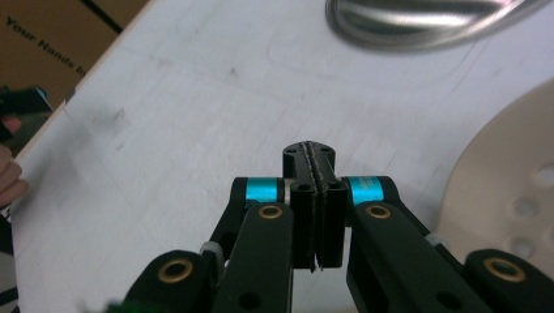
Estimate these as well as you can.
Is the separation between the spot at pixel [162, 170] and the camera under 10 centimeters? No.
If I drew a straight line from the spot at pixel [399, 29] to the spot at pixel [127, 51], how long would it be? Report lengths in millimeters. 376
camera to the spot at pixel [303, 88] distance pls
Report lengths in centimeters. 18.8
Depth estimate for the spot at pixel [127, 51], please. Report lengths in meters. 0.401
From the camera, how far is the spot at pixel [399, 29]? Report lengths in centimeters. 16.6
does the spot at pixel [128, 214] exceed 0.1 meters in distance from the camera Yes.
